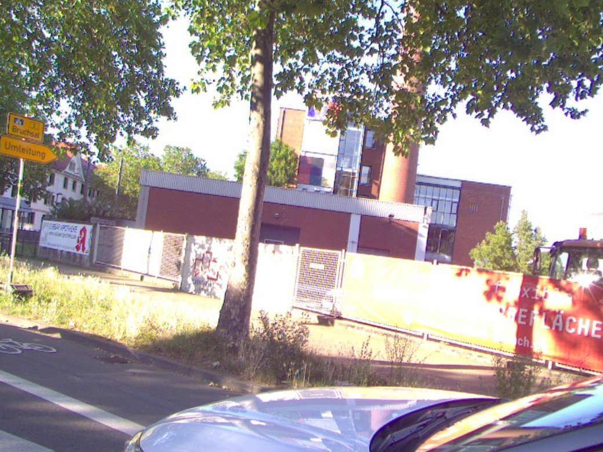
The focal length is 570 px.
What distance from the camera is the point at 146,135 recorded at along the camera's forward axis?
18.3m

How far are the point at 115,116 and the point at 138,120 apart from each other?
54.3 inches

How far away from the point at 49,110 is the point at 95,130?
222 centimetres

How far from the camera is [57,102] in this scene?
19415 mm

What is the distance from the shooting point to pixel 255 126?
26.8 ft

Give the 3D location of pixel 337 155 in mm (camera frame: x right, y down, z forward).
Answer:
(3389, -6423, 55069)

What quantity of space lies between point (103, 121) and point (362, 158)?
153 feet

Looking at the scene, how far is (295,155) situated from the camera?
5387 cm

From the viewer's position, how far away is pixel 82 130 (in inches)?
794

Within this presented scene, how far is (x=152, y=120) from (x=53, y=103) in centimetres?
323

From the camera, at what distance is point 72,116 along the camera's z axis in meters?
20.3

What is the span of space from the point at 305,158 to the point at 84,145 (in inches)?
1426

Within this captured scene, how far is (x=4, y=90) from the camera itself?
21578mm

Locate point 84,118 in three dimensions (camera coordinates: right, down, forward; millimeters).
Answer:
(-7795, -3701, 20423)

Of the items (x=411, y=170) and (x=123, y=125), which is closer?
(x=123, y=125)

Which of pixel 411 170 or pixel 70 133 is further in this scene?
pixel 411 170

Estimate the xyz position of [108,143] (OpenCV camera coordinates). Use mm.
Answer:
(-6531, -2663, 19157)

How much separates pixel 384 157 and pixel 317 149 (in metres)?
6.80

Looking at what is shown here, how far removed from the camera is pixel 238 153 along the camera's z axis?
55228mm

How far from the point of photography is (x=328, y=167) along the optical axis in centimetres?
5490
